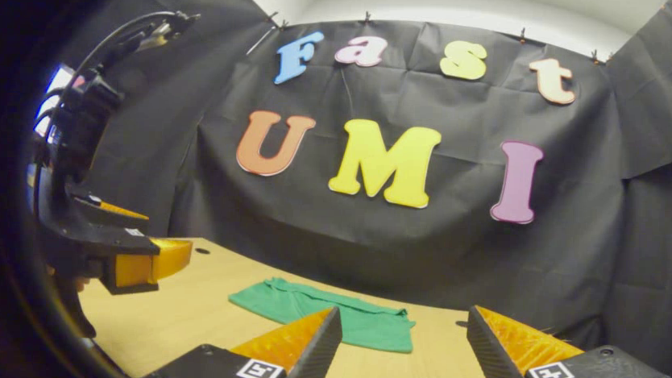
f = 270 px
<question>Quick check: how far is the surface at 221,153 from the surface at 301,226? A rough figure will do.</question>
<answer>Around 52 cm.</answer>
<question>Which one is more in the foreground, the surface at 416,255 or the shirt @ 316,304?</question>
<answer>Going with the shirt @ 316,304.</answer>
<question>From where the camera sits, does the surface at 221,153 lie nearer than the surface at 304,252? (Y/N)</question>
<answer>N.</answer>
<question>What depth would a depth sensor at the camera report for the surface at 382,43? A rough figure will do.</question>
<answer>It's roughly 105 cm from the lens.</answer>
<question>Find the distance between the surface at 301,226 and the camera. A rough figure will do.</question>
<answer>Depth: 91 cm.</answer>
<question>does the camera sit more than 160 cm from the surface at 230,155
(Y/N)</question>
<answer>N.</answer>
